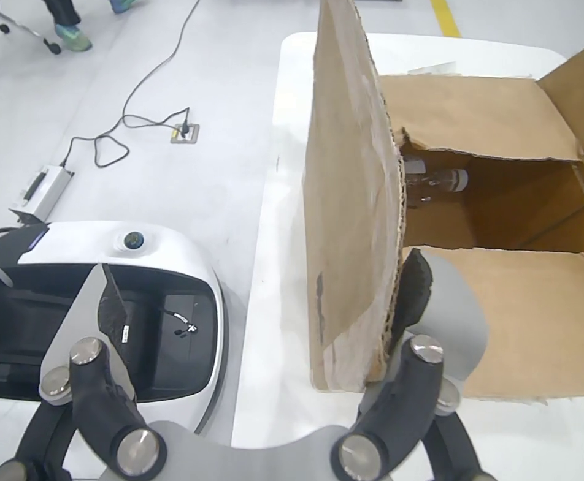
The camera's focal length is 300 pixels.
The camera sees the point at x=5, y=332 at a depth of 0.526 m.
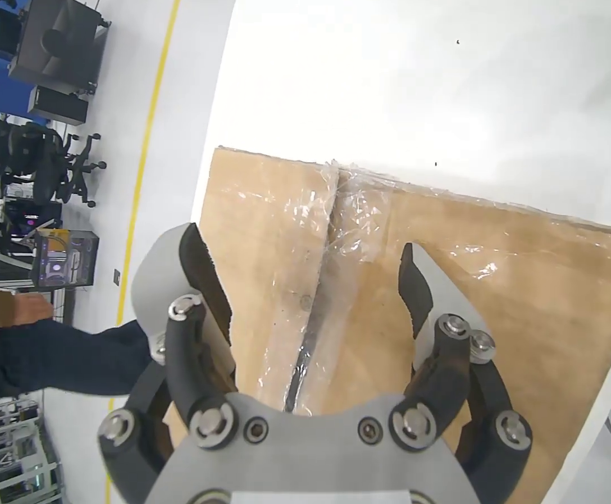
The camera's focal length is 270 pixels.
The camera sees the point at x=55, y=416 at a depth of 3.140 m.
